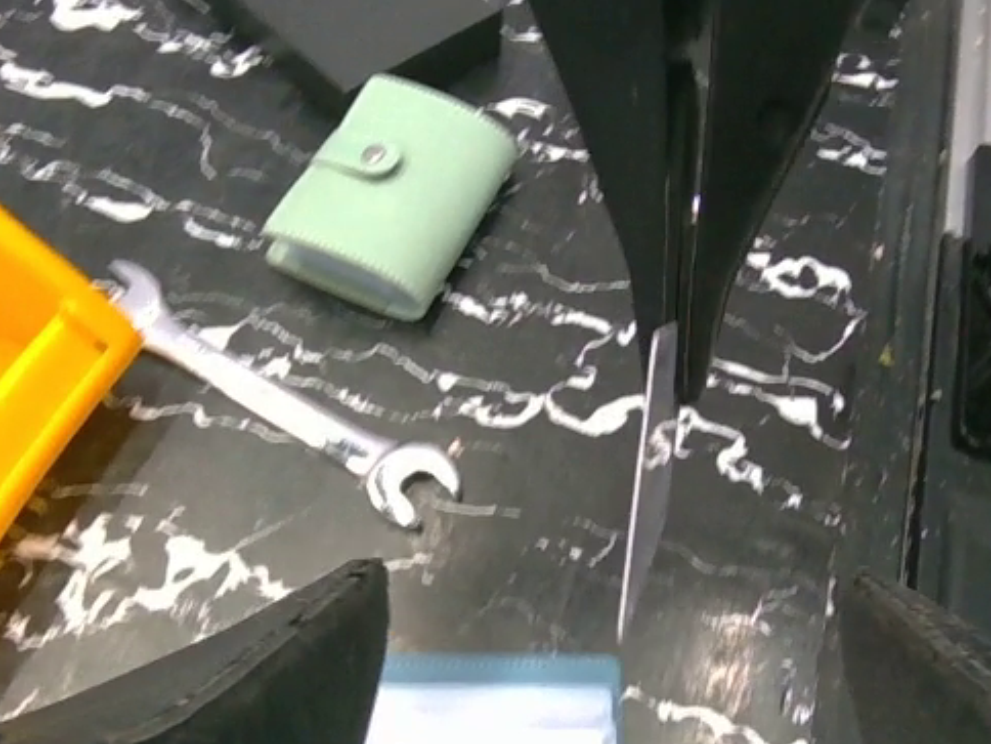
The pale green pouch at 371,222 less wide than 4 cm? No.
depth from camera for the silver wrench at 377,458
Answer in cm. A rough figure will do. 35 cm.
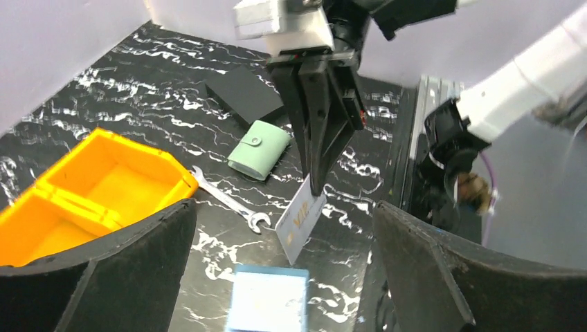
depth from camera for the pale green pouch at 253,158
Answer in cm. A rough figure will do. 51 cm.
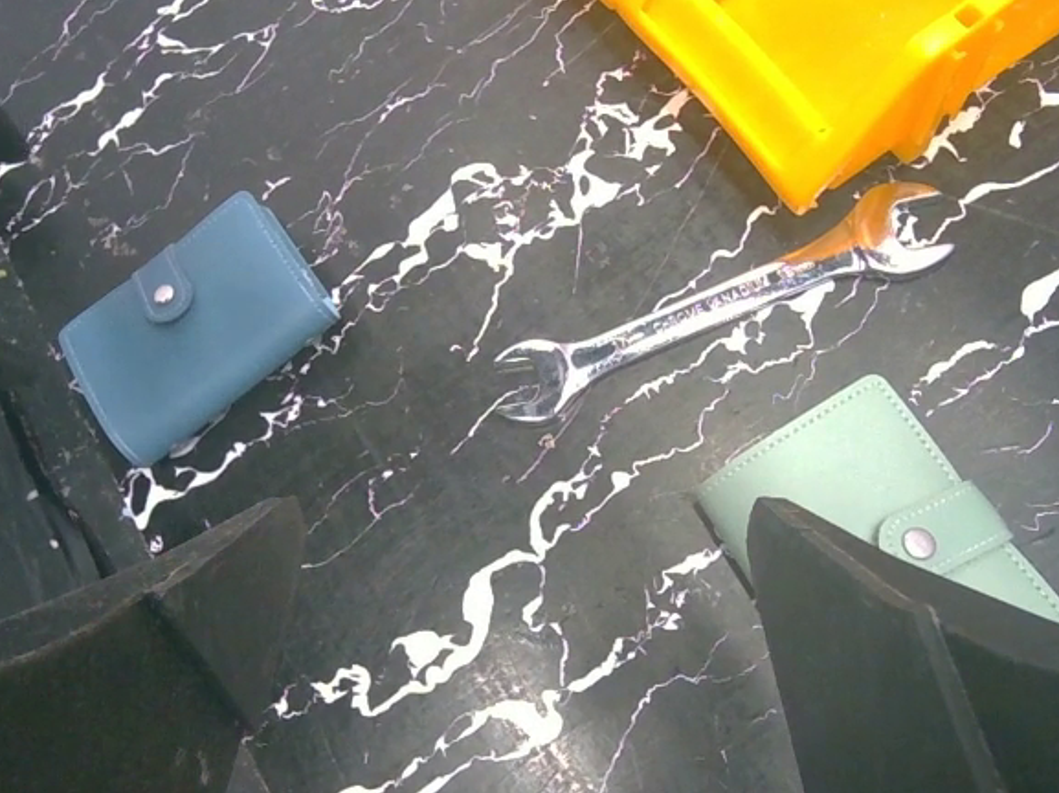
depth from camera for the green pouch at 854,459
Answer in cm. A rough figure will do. 25 cm.
